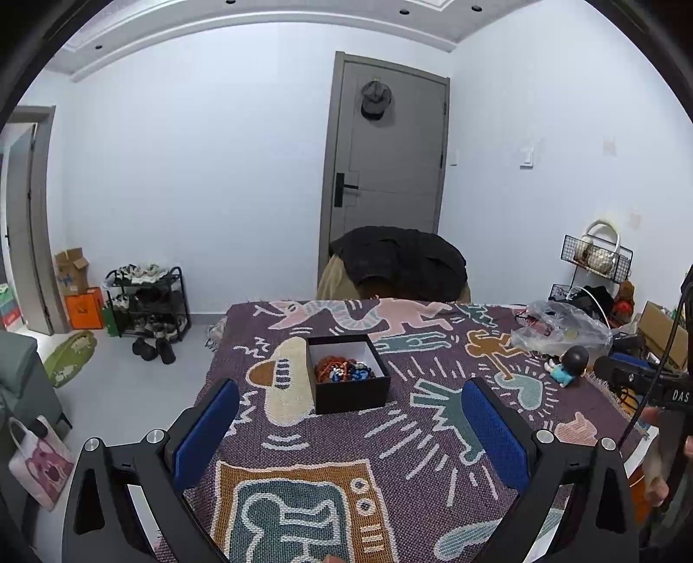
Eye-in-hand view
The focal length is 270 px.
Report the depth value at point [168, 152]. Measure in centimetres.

129.7

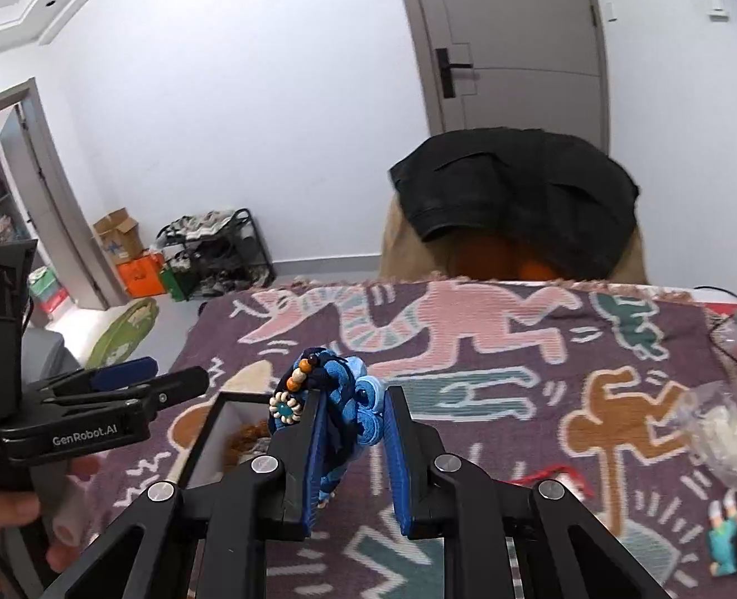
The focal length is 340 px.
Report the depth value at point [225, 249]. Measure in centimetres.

181.5

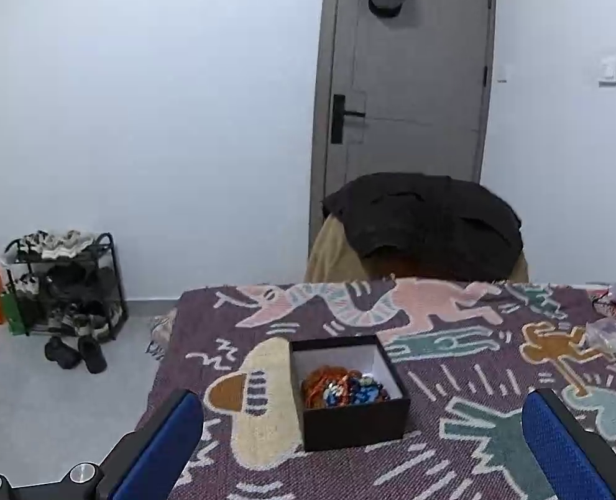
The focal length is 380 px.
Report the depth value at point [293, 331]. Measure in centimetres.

54.7

